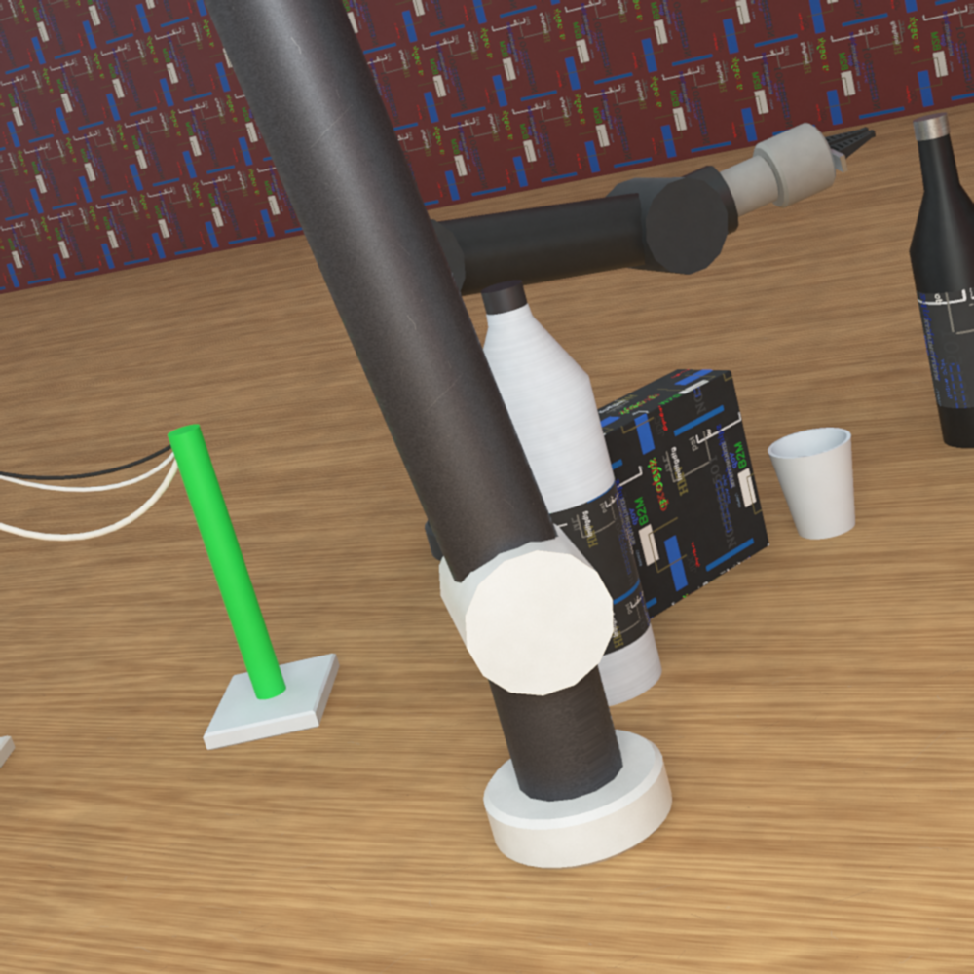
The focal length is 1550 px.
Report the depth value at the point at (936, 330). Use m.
1.4
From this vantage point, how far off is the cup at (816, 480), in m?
1.3
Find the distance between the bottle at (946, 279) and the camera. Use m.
1.4
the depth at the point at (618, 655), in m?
1.1
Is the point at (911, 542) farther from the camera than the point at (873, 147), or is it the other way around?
point at (873, 147)
